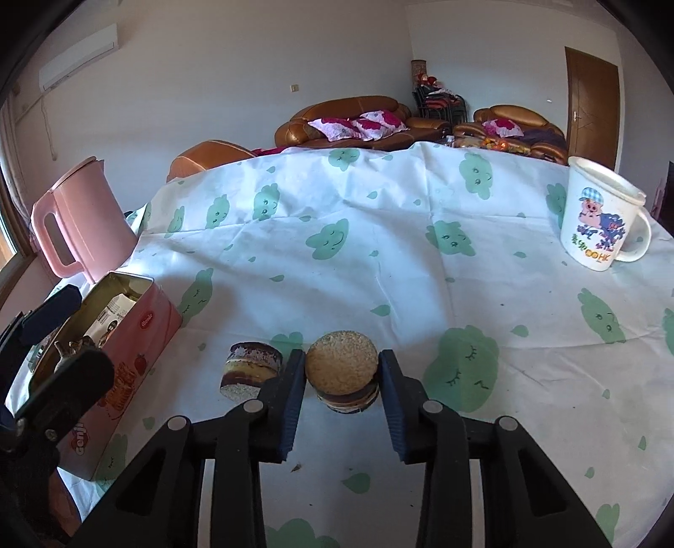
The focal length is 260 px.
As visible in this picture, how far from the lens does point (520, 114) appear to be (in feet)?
7.215

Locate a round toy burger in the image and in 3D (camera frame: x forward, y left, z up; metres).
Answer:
(342,371), at (0.108, -0.001, -0.035)

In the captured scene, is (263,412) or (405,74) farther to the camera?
(405,74)

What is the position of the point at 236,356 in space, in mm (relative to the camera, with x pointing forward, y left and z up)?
(135, 58, -38)

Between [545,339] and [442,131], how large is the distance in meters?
3.484

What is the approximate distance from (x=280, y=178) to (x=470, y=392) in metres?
0.343

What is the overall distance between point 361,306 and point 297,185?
0.222 m

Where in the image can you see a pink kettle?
(84, 219)

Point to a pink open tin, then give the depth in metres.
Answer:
(127, 337), 0.151 metres

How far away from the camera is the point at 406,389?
89 millimetres

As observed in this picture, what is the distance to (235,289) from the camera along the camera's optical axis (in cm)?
22.6

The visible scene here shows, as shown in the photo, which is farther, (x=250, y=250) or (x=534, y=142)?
(x=534, y=142)

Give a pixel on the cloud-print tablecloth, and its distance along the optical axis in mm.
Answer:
(358, 261), 229 mm

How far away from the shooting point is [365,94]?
9.060 ft

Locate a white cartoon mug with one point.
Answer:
(603, 219)

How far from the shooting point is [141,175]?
1.597 meters

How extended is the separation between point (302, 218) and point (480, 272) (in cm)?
21.6

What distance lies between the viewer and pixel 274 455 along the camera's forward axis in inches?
2.50

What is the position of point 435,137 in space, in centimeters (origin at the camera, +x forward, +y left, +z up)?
(256.7, -114.6, 184.5)

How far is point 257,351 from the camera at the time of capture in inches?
5.59

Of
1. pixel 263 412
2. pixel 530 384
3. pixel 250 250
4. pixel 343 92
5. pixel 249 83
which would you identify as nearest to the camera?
pixel 263 412

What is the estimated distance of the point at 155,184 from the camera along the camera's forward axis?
173.2 centimetres
